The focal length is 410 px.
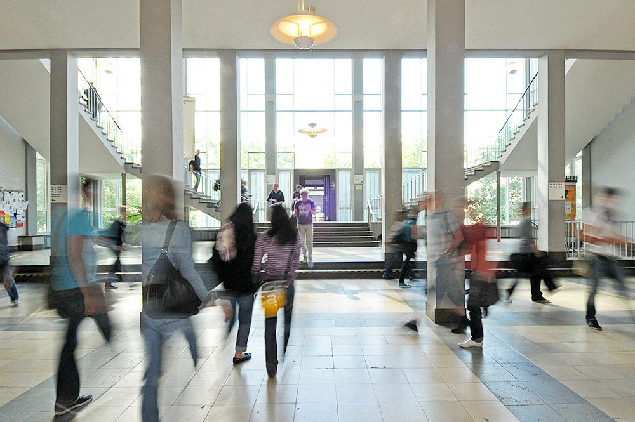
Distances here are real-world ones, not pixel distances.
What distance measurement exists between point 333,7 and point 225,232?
16.5ft

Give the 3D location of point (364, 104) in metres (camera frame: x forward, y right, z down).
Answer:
(18.64, 2.17, -4.89)

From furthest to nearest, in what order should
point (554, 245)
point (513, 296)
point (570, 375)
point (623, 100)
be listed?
point (623, 100) > point (554, 245) > point (513, 296) > point (570, 375)

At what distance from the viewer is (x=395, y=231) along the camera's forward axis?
688 centimetres

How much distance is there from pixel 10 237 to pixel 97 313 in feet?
43.0

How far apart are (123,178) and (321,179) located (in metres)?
8.75

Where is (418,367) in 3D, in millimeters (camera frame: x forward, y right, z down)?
(3760, 930, 1444)

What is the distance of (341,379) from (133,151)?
12.7 meters

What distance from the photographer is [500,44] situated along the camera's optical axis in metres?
8.18

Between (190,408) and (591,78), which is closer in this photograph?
(190,408)

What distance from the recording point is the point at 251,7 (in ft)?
22.6

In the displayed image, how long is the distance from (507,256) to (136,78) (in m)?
17.6

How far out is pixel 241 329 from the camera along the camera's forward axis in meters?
3.88

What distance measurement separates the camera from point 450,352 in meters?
4.14

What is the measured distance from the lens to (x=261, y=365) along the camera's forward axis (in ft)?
12.6

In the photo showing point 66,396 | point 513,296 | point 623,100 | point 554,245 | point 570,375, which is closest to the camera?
point 66,396

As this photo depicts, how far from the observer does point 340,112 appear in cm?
1875

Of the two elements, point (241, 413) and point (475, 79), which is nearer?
point (241, 413)

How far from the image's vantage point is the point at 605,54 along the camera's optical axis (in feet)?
28.7

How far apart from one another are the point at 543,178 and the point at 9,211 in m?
15.4

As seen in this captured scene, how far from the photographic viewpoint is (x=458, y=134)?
5.39m

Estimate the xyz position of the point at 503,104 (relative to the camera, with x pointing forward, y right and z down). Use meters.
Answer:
(18.72, 8.55, -4.91)

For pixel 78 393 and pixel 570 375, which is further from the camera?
pixel 570 375
